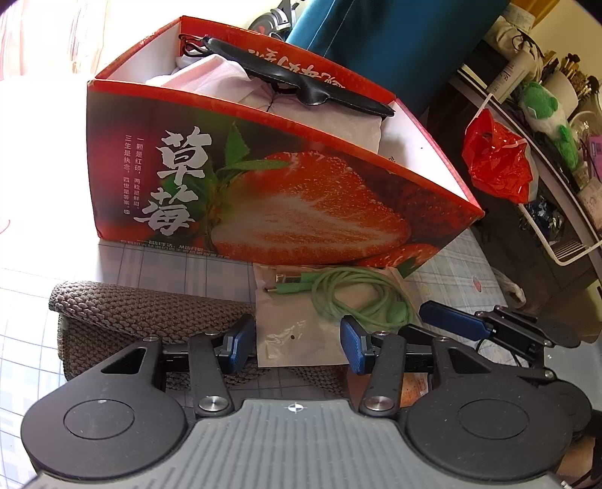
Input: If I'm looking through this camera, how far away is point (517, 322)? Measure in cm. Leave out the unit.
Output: 16.6
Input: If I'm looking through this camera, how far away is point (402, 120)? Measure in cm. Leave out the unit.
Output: 31.3
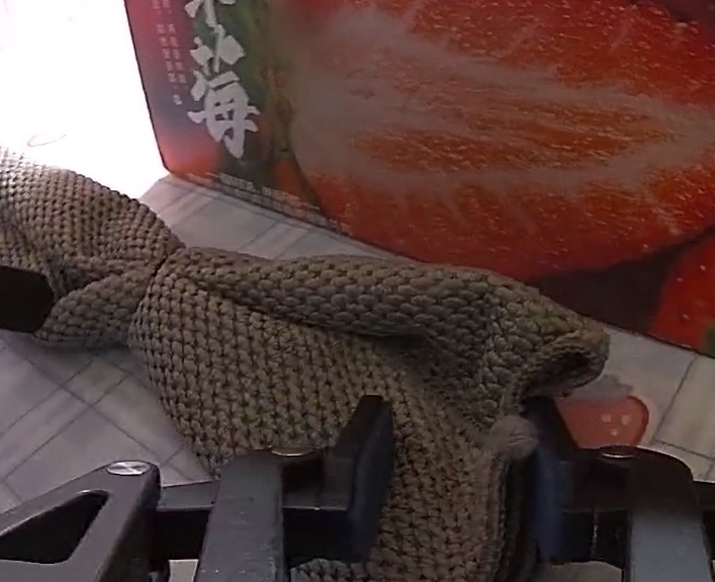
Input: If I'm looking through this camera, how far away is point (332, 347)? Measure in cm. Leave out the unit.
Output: 17.0
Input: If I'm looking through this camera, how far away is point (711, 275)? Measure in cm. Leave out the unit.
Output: 17.1
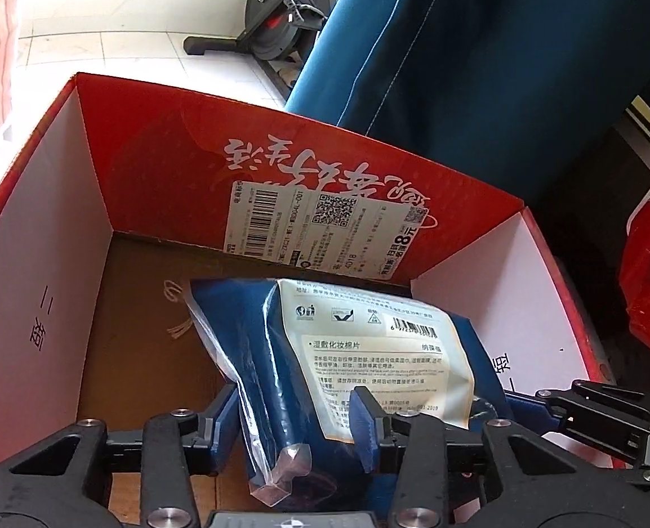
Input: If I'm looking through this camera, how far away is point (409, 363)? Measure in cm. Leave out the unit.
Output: 15.9
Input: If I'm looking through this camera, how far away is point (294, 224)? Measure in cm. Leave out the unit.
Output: 27.3
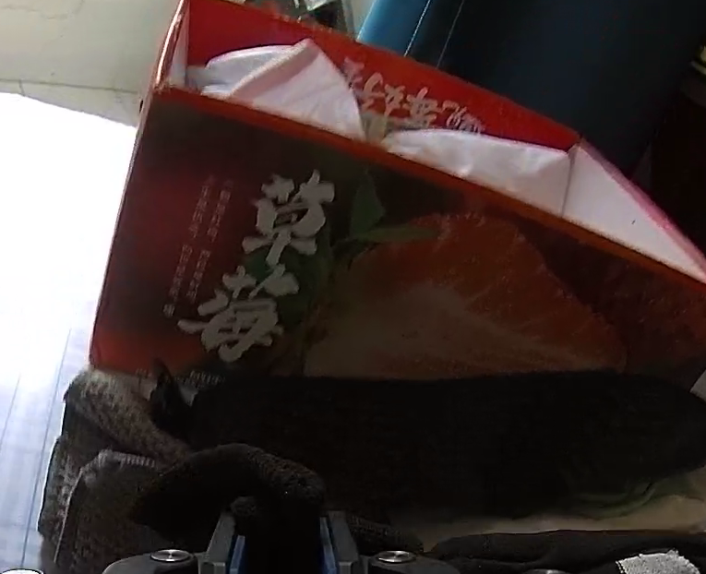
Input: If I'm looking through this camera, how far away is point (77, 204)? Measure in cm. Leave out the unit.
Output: 38.9
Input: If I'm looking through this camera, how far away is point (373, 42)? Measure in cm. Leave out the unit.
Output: 62.9
